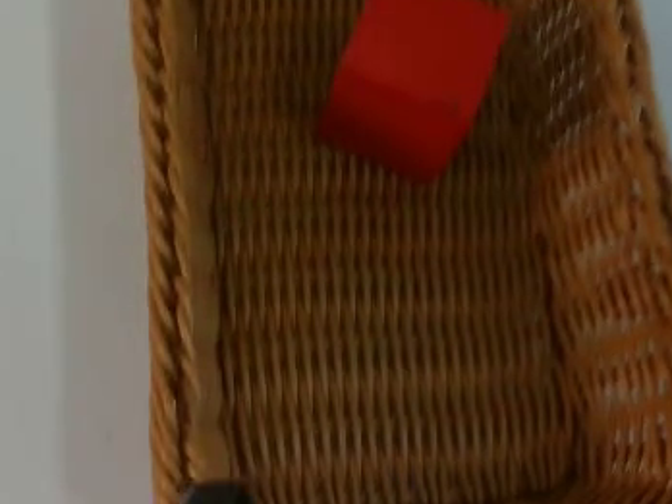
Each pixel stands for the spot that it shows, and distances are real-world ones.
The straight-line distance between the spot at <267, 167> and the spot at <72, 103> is 3 inches.
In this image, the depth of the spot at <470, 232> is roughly 17 inches.
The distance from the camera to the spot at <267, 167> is 17 inches.
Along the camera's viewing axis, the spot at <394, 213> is 17 inches out.
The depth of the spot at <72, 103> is 17 inches.
